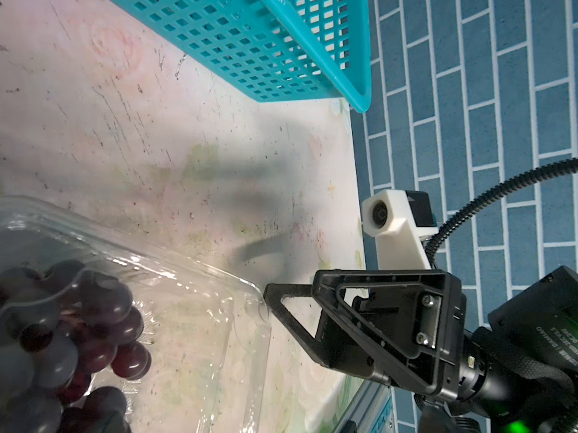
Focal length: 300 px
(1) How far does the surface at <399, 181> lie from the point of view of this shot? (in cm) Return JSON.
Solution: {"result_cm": 58.8}
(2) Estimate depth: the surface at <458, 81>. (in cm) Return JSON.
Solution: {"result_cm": 53.1}
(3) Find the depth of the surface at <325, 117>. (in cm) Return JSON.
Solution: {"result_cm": 46.7}
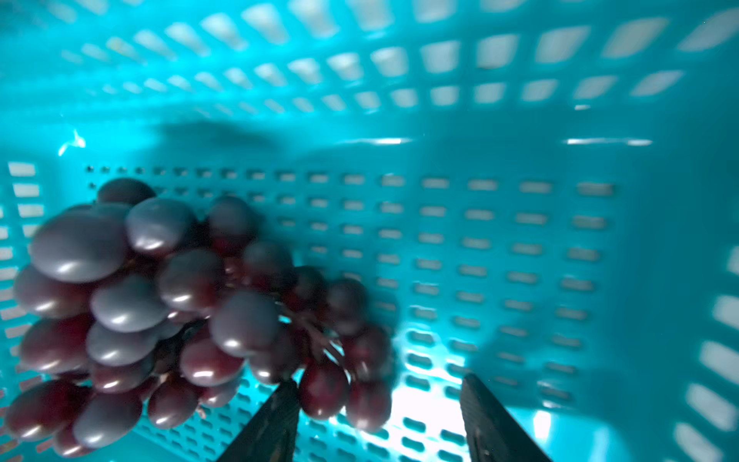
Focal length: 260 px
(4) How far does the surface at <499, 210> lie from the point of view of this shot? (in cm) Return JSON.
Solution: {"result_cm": 8.3}
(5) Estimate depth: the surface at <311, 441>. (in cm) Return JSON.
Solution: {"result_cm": 13.0}
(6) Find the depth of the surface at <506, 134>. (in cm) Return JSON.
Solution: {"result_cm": 7.8}
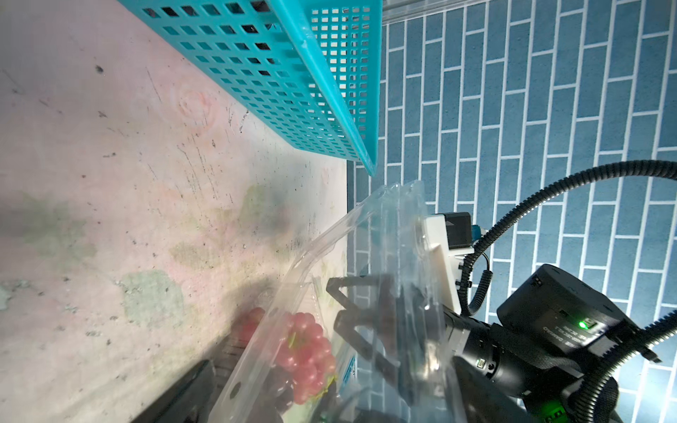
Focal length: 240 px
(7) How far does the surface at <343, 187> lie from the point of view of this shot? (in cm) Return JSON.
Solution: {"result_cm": 55.7}
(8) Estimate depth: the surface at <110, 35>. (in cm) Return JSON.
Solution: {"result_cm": 12.4}
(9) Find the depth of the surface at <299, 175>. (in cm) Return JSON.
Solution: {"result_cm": 33.4}
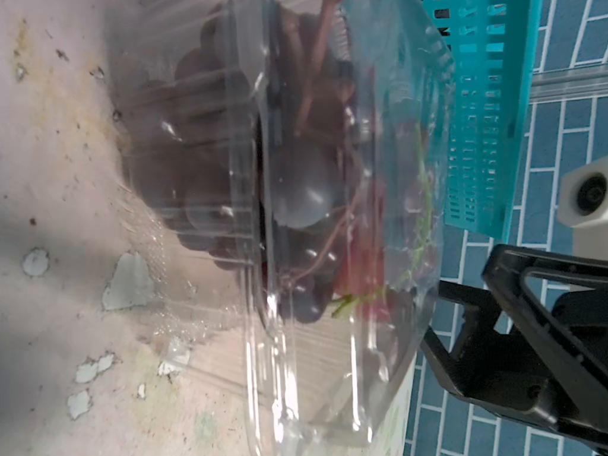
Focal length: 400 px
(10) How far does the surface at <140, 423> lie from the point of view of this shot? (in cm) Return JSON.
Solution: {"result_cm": 12.6}
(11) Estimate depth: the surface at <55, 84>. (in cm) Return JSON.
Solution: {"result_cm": 10.3}
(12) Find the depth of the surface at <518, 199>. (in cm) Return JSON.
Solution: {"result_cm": 75.0}
